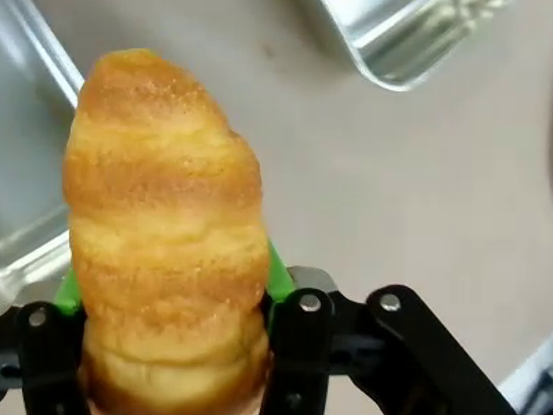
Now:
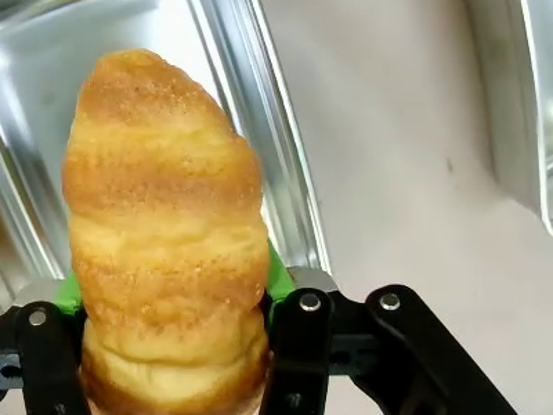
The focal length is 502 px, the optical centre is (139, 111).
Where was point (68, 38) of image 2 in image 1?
out of view
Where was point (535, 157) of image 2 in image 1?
[327, 18]
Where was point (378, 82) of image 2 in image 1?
out of view
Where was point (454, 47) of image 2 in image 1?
out of view
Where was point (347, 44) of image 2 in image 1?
out of view
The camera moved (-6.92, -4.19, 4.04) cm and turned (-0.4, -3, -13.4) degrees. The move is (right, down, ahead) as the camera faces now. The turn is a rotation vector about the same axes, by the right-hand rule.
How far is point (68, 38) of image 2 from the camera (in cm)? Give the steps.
Same point in image 1: out of view, so can't triangulate
Estimated depth ≈ 20.9 cm
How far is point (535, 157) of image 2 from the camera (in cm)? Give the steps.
Same point in image 1: (327, 18)
Lens distortion: too large to triangulate
Estimated depth ≈ 17.2 cm
